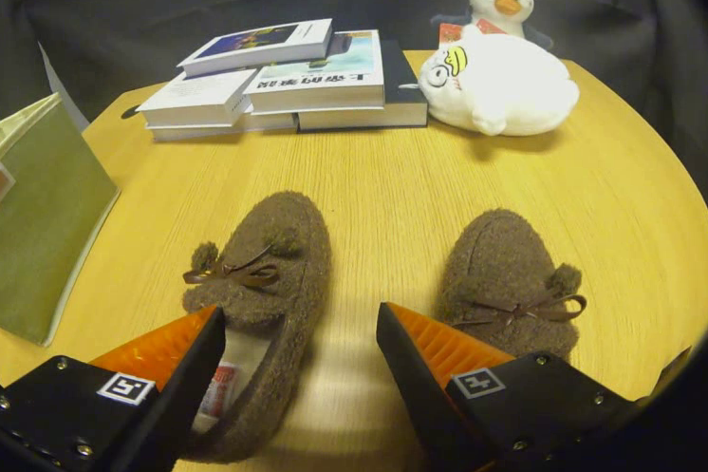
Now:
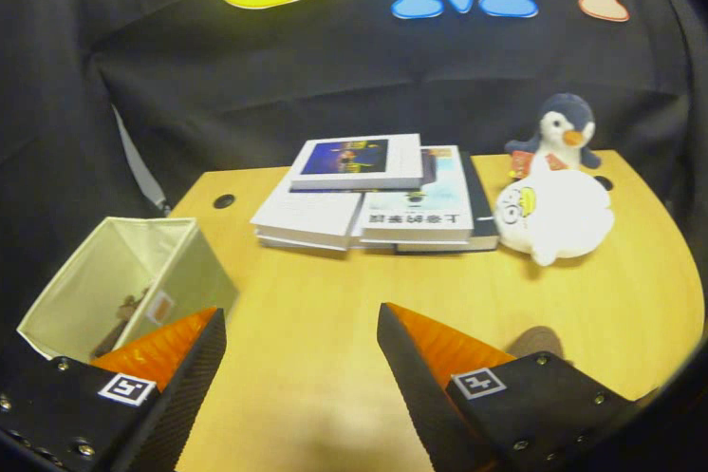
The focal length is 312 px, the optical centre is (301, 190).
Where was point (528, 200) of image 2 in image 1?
[457, 59]
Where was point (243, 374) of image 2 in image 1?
[106, 282]
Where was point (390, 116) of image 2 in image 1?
[309, 17]
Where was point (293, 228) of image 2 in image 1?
[175, 106]
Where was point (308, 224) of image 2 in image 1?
[193, 101]
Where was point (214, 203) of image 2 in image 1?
[122, 114]
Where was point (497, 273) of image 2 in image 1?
[431, 152]
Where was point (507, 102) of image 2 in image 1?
[440, 0]
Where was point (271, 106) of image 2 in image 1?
[185, 19]
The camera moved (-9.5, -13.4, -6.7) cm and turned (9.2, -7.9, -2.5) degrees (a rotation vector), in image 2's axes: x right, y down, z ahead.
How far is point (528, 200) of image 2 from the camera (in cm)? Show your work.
Same point in image 1: (457, 59)
Lens distortion: too large to triangulate
Estimated depth ≈ 36.2 cm
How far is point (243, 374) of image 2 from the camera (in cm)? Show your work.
Same point in image 1: (106, 282)
Lens distortion: too large to triangulate
Estimated depth ≈ 33.9 cm
